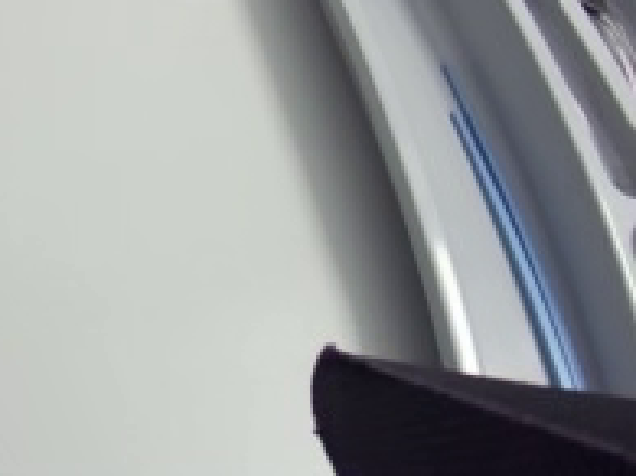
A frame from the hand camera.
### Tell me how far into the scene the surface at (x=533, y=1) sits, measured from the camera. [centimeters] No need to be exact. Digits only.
40

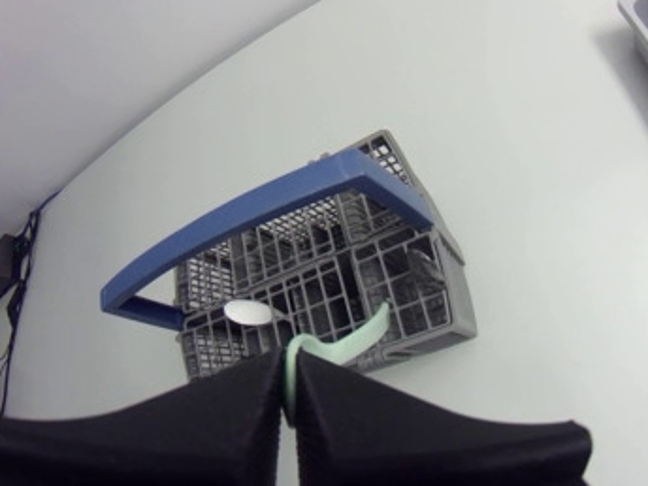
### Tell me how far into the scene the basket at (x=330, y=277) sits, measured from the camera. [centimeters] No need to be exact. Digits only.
29

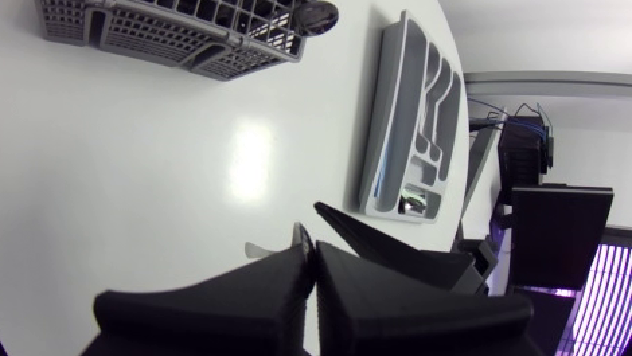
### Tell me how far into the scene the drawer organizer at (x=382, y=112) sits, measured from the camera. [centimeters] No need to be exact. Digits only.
47

